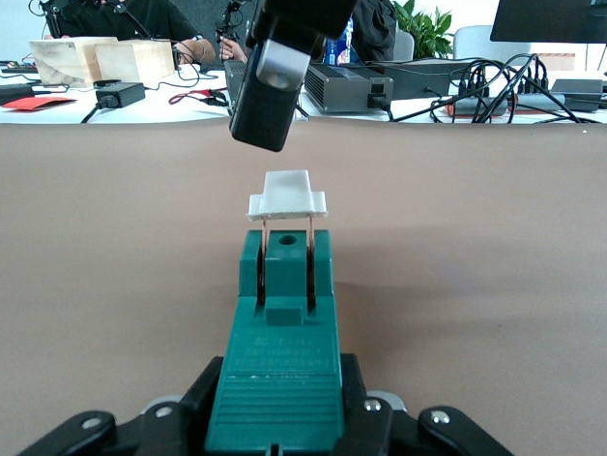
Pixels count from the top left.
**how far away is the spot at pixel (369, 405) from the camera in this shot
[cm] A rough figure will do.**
11 cm.

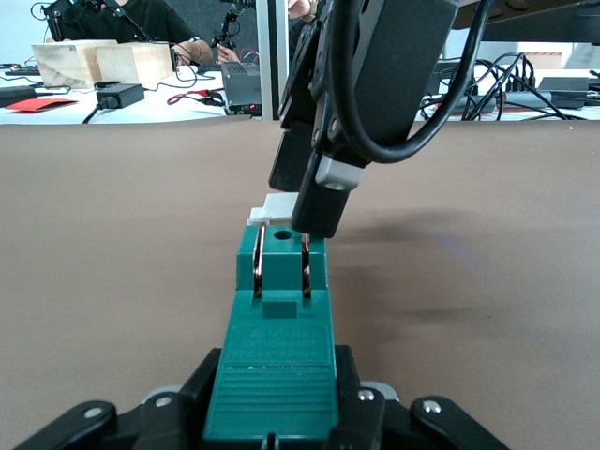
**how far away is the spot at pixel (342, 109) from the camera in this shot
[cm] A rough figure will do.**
12 cm.

